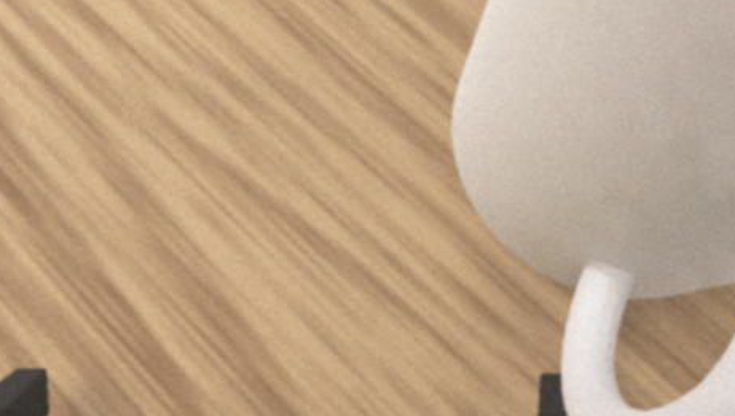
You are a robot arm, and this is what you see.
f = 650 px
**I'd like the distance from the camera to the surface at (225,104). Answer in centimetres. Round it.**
18 centimetres

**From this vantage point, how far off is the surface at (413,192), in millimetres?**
171 millimetres

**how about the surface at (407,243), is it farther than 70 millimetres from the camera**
Yes

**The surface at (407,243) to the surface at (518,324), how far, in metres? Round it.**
0.03 metres

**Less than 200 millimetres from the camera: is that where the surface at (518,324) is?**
Yes

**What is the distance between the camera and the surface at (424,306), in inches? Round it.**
6 inches

